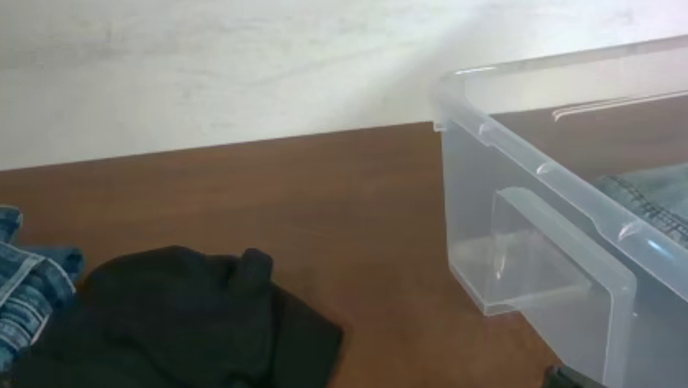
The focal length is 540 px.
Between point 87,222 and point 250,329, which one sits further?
point 87,222

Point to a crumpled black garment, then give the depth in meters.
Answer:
(181,364), 0.284 meters

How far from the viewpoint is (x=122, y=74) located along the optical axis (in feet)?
1.82

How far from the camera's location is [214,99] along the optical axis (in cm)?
58.7

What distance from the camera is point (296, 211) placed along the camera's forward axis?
18.91 inches

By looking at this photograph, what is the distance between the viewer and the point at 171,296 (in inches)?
12.25

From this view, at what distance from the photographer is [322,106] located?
61.4 centimetres

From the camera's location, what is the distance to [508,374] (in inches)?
12.39

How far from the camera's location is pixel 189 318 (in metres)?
0.30

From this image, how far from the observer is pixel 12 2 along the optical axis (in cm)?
50.5

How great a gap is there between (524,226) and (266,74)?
371 millimetres

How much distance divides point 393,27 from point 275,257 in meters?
0.30

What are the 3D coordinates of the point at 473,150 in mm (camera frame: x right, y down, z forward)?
(73, -25, 318)

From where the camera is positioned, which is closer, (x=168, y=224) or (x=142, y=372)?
(x=142, y=372)

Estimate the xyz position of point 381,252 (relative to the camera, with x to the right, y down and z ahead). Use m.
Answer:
(0.028, 0.046, 0.421)

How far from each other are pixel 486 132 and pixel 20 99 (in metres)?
0.50

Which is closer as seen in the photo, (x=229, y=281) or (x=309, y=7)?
(x=229, y=281)

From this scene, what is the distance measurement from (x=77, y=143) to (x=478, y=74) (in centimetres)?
44.6
